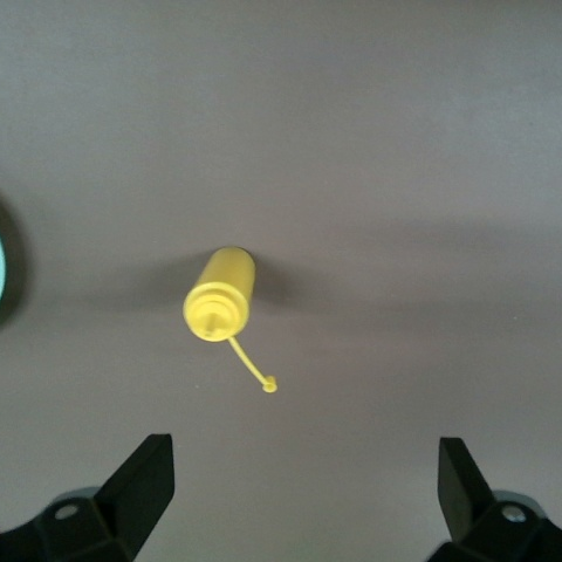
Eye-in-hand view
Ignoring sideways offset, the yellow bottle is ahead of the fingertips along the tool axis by 177 mm.
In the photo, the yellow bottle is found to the left of the gripper.
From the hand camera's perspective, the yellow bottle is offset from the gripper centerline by 26 mm up.
